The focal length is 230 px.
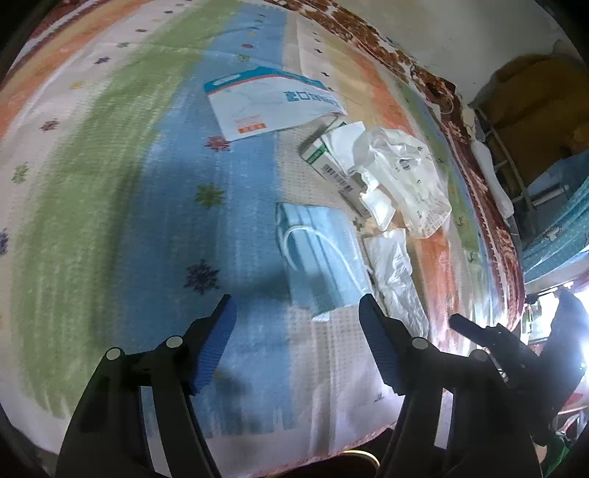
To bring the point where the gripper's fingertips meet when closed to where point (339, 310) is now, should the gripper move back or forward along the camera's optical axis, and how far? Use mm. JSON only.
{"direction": "forward", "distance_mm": 39}

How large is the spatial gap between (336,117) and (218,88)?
0.158 metres

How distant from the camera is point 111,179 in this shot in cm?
11.6

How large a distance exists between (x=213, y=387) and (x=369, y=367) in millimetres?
126

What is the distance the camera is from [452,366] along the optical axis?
0.060 m

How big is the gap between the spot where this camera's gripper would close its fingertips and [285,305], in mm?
24

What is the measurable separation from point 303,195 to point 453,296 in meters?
0.287

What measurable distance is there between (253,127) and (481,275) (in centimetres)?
51.7

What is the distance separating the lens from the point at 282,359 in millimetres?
137

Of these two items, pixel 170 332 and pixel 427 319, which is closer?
pixel 170 332

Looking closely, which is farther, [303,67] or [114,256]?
[303,67]

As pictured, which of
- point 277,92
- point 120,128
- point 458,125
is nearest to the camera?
point 120,128

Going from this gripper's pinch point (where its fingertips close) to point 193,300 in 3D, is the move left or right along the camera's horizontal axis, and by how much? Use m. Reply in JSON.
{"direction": "left", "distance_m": 0.064}

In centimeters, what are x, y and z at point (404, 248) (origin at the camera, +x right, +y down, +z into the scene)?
(11.3, 0.6, 22.1)

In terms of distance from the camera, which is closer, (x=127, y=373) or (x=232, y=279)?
(x=127, y=373)

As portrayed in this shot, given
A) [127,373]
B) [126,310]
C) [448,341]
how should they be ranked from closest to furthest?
[127,373] < [126,310] < [448,341]

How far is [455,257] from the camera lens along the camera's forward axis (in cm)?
32.7

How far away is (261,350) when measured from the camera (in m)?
0.134

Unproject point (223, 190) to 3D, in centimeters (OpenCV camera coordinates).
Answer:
(-5.6, -3.9, 15.9)

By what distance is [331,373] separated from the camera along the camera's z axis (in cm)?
14.8

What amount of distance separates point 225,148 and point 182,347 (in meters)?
0.158

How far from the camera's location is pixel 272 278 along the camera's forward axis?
15.4 centimetres

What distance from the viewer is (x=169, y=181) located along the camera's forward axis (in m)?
0.139

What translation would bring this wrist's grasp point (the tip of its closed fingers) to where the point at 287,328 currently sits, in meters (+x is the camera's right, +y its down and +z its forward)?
(-0.007, 0.024, 0.016)

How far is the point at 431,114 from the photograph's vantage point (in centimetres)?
63.7

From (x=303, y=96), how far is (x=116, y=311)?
0.823ft

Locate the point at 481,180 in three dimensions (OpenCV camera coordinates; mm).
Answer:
(756, -258, 681)
